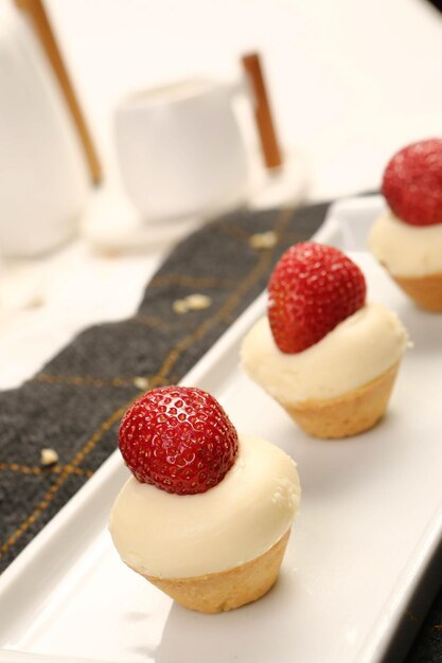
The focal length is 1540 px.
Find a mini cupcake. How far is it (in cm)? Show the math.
Location: (200, 501)
Edges: (158, 389), (241, 605)
Span in pixels = √((241 − 158)² + (605 − 389)²) = 231 px
Physical span ≈ 5.8 cm
Depth = focal length × physical span / span in pixels = 1540 × 5.8 / 231 = 38.7 cm
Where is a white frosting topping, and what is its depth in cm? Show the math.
Location: (209, 516)
Edges: (118, 550), (298, 484)
Span in pixels = √((298 − 118)² + (550 − 484)²) = 192 px
Physical span ≈ 4.8 cm
Depth = focal length × physical span / span in pixels = 1540 × 4.8 / 192 = 38.5 cm
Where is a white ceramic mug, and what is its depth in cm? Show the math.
Location: (181, 149)
Edges: (170, 85), (194, 214)
Span in pixels = √((194 − 170)² + (214 − 85)²) = 131 px
Physical span ≈ 5.8 cm
Depth = focal length × physical span / span in pixels = 1540 × 5.8 / 131 = 68.2 cm
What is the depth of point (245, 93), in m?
0.70
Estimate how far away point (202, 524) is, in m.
0.38
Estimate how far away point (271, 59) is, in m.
0.90
